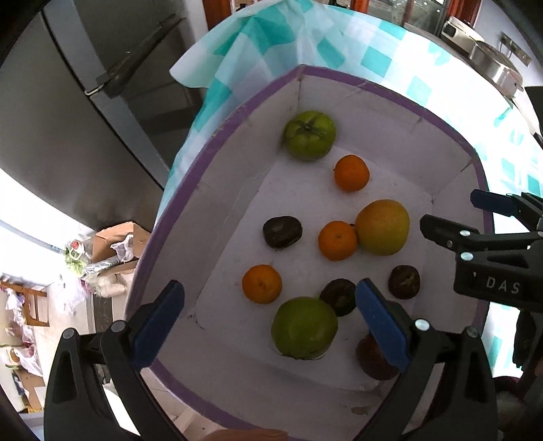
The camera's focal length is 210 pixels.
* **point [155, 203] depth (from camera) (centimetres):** 71
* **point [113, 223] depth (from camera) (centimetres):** 78
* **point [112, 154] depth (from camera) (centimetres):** 41
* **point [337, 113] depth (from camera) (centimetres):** 24
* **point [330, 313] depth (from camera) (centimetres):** 17
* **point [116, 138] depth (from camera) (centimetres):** 37
